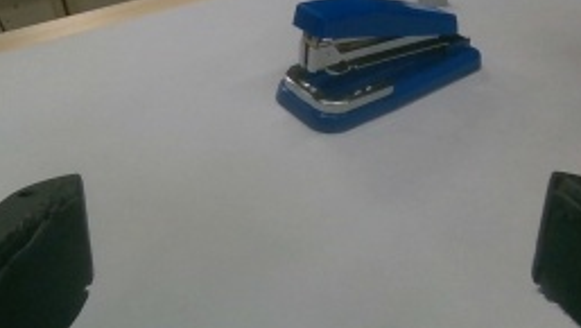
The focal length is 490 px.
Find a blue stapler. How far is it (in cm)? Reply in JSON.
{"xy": [385, 50], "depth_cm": 28.8}
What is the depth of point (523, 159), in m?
0.247
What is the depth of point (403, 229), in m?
0.213
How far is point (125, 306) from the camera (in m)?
0.188
